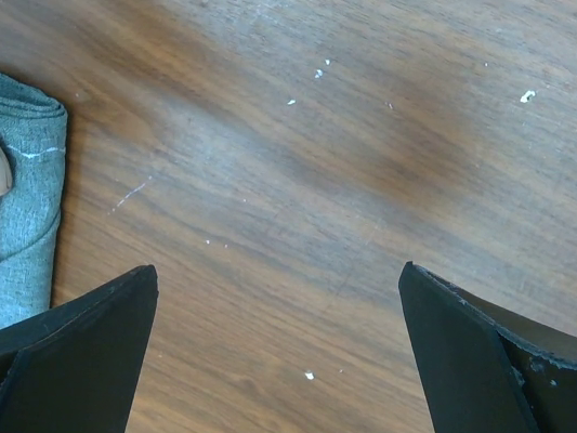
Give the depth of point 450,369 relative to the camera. Somewhere near 10.8 centimetres.
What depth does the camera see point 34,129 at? 23.8 centimetres from the camera.
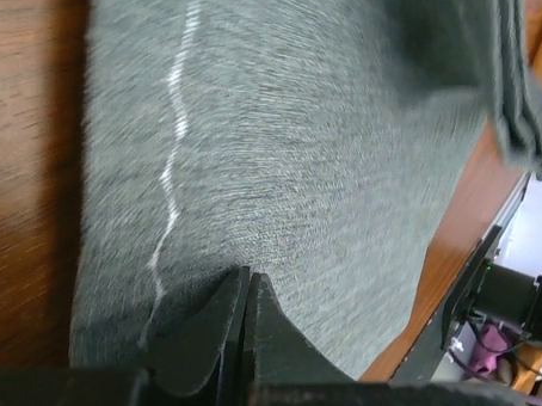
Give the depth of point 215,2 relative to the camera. Somewhere near 10.8 centimetres.
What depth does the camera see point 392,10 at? 17.1 centimetres from the camera.
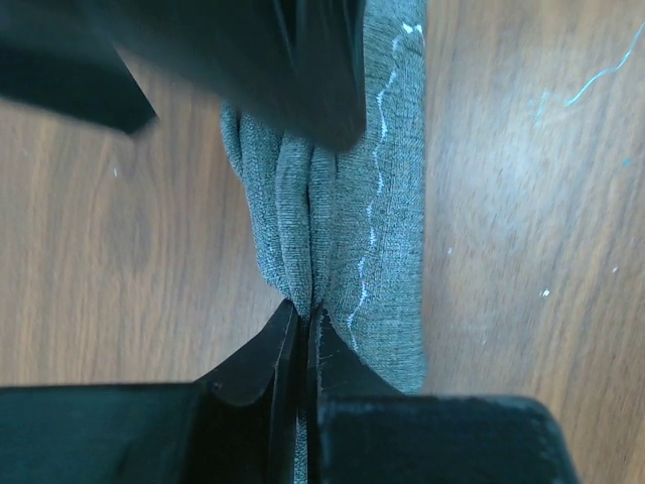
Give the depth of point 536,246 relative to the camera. Somewhere near 17.8 centimetres.
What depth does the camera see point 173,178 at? 20.5 centimetres from the camera.
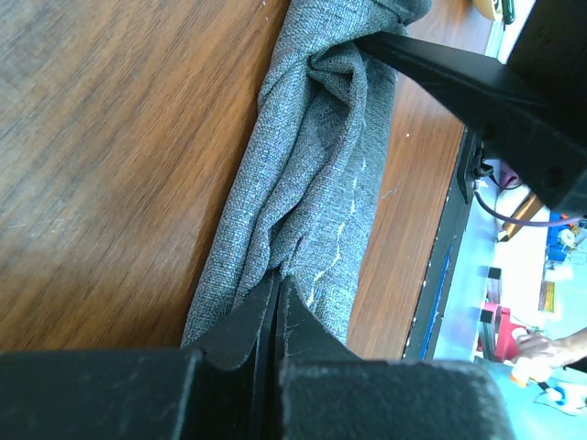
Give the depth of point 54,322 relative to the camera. Somewhere near 8.8 centimetres.
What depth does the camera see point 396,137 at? 27.1 centimetres from the camera.
